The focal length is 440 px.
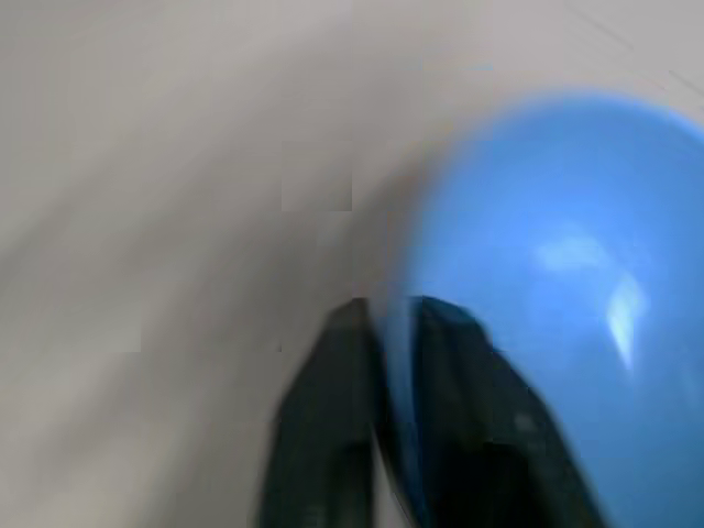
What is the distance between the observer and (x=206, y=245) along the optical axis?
0.130 meters

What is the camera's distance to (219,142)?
0.476 feet

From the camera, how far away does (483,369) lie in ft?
0.224

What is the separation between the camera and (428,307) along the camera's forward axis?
8.0 cm

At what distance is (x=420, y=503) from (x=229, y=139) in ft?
0.406

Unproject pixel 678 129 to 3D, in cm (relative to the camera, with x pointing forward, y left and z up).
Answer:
(11.9, -9.2, 3.7)

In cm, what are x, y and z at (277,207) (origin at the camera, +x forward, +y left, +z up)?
(14.1, 2.2, 1.8)

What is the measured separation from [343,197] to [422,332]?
83mm

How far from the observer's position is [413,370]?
74 mm

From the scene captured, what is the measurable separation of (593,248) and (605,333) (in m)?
0.028

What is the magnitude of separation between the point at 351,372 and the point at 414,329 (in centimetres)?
1.6

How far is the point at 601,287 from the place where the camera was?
0.458ft

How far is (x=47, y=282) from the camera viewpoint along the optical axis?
11.5 cm

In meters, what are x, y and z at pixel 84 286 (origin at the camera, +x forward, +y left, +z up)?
(0.118, 0.072, -0.006)

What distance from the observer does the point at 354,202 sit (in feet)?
0.492

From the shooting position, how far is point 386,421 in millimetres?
72

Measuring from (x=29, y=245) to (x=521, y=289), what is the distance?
140 mm
